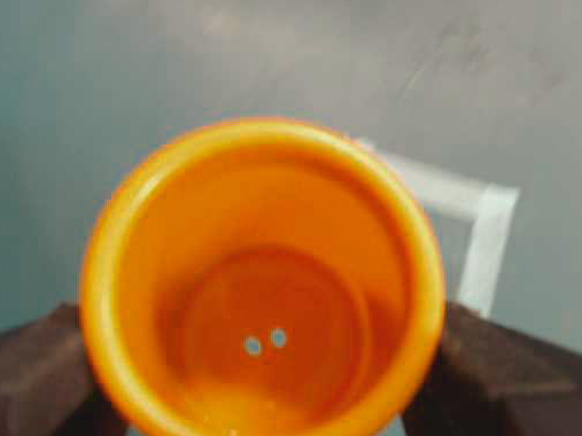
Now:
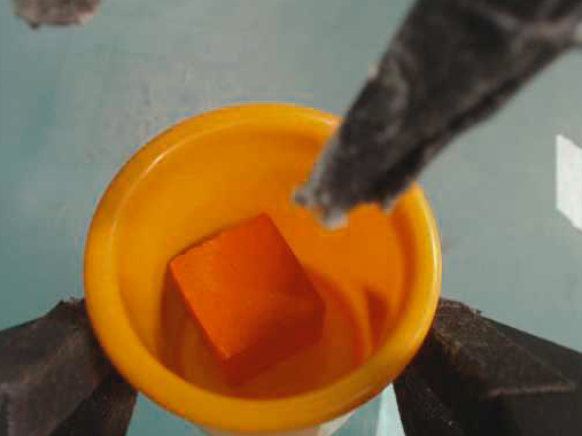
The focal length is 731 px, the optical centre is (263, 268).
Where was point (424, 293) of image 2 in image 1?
moved
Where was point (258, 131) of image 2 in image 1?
moved
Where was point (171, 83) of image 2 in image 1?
out of view
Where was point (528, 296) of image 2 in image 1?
out of view
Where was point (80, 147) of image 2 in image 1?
out of view
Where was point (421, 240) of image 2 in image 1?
moved
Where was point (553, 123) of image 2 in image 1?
out of view
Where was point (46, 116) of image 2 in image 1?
out of view
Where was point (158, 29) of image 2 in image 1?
out of view
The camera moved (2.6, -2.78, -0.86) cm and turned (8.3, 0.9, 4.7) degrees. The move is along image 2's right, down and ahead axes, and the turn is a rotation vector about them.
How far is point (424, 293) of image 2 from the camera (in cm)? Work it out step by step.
In image 1: it moved, so can't triangulate
Estimated depth ≈ 11.3 cm
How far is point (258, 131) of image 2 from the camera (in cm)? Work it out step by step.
In image 1: it moved, so can't triangulate
Estimated depth ≈ 12.5 cm
